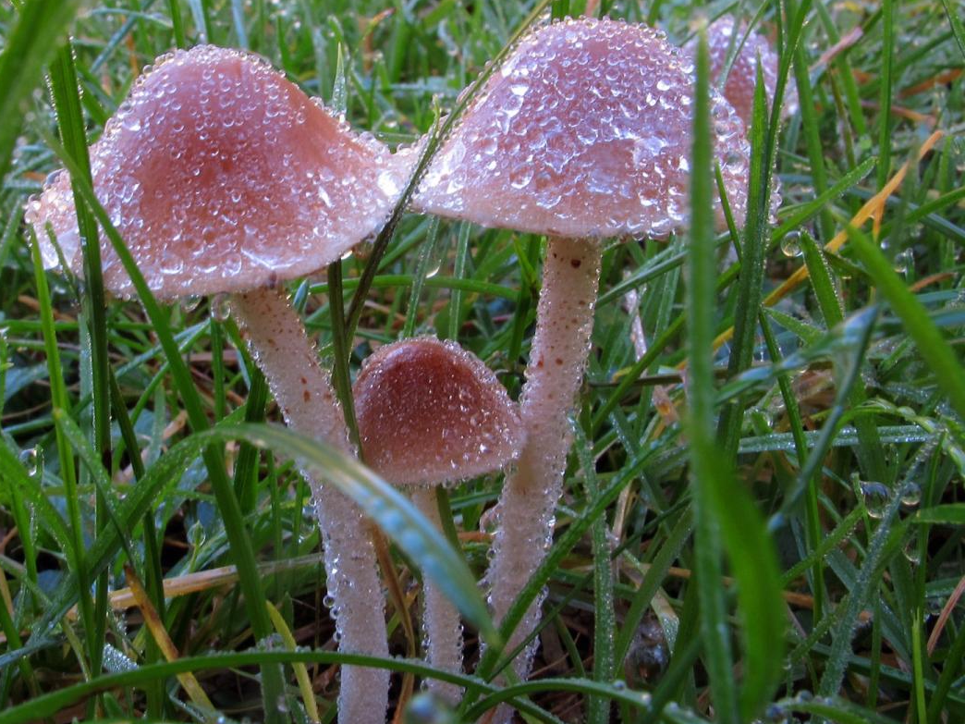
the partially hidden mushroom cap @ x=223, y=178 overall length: 3 centimetres
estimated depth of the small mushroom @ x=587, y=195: 10 centimetres
